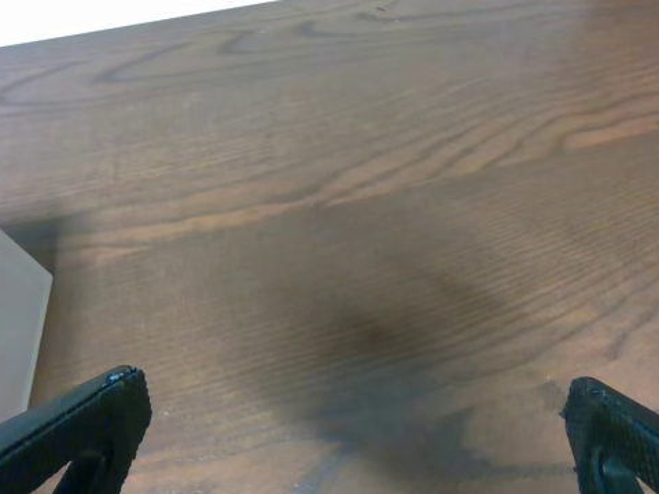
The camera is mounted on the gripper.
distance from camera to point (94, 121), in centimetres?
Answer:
44.5 centimetres
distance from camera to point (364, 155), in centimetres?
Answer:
39.4 centimetres
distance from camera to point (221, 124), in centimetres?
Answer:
43.0 centimetres
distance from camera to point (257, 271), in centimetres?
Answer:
33.4 centimetres
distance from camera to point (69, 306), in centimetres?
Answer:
32.7 centimetres
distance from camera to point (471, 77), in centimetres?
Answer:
45.0 centimetres
